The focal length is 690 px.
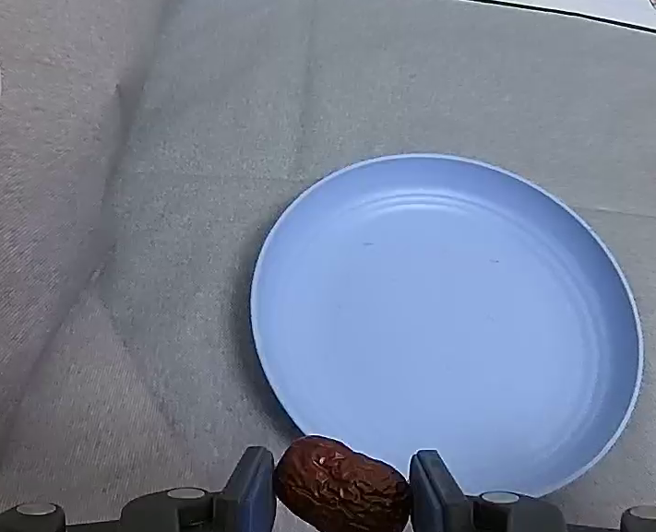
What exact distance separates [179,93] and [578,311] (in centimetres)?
27.1

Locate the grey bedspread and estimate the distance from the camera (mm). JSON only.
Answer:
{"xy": [550, 71], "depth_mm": 466}

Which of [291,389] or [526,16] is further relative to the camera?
[526,16]

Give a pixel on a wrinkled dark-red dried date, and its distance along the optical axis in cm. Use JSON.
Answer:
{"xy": [343, 504], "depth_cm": 13.4}

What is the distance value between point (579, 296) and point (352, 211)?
5.10 inches

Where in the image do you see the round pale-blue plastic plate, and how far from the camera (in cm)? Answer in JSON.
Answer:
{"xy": [366, 255], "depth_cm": 35.4}

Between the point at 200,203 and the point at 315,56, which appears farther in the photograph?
the point at 315,56

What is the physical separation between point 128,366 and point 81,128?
4.24 inches

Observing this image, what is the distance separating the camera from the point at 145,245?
354 mm

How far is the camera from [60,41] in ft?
0.909

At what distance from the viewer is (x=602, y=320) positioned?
33.9cm

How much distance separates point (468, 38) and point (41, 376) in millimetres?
373

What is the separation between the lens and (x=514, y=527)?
93mm

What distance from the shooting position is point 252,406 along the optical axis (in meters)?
0.308

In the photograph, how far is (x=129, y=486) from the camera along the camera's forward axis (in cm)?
25.7

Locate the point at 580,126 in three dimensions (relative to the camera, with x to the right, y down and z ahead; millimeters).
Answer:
(170, -96, 437)

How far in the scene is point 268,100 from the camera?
421mm

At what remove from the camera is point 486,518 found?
10.5 centimetres

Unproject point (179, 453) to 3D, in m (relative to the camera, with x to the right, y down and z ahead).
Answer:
(-0.063, 0.078, 0.278)

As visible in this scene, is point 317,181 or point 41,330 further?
point 317,181
